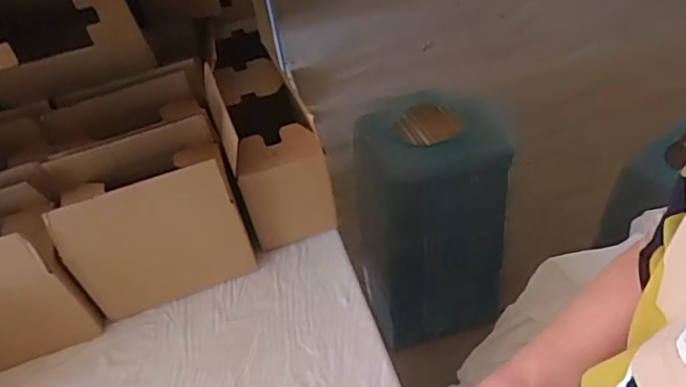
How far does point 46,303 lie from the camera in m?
0.74

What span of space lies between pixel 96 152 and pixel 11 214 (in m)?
0.14

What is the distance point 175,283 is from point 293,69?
1.85 meters

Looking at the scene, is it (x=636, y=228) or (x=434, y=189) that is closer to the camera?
(x=636, y=228)

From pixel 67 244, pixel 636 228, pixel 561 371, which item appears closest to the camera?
pixel 561 371

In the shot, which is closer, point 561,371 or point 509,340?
point 561,371

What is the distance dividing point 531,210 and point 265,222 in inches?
46.53

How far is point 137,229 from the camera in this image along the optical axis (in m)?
0.73

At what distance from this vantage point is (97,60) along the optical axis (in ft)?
2.64

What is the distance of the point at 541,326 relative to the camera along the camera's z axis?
0.97 metres

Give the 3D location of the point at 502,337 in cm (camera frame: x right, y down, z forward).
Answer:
(29.2, 26.4, 101.3)

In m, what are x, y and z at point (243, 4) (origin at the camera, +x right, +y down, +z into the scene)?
(-0.205, -0.389, 1.139)

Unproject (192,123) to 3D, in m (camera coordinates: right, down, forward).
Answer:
(-0.216, -0.100, 0.791)

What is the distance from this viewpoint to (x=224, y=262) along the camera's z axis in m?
0.83

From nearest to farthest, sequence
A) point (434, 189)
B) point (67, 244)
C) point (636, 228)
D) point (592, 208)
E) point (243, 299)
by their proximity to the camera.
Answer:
point (67, 244) < point (243, 299) < point (636, 228) < point (434, 189) < point (592, 208)

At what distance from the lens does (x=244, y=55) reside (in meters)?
1.02

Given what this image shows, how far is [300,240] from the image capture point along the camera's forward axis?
879 millimetres

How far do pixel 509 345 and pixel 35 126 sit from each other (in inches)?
34.70

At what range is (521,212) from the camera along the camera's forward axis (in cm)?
176.0

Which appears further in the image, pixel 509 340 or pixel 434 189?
pixel 434 189

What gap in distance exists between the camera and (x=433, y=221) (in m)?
1.29

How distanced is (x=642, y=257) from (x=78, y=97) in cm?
80.4

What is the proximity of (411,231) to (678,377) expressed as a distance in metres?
1.05
